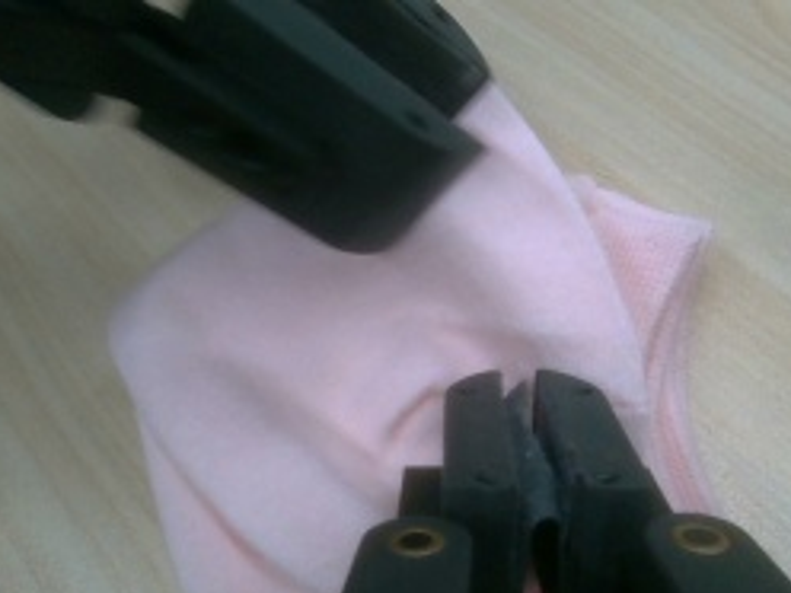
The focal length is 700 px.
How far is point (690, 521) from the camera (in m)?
0.070
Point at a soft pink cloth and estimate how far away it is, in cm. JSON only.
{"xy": [295, 345], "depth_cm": 11.5}
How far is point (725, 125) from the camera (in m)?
0.140
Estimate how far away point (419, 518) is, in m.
0.072
